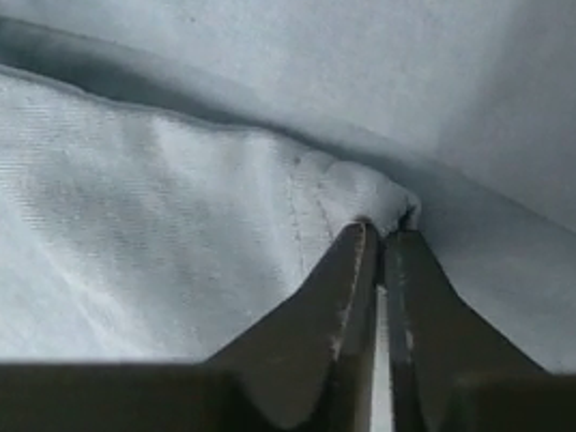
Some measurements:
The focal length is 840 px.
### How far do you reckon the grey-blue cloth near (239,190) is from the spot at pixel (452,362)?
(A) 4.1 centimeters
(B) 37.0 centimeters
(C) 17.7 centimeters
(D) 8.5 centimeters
(D)

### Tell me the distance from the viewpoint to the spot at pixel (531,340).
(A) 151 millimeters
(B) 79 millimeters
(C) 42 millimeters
(A)

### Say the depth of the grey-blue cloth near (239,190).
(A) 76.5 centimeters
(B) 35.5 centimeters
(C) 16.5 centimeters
(C)

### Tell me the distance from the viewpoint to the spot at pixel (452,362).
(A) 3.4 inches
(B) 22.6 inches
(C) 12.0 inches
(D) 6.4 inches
(A)

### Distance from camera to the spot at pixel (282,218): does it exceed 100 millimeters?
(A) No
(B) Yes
(B)

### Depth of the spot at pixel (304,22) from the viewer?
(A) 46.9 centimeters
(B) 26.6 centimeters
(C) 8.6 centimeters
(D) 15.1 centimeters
(D)

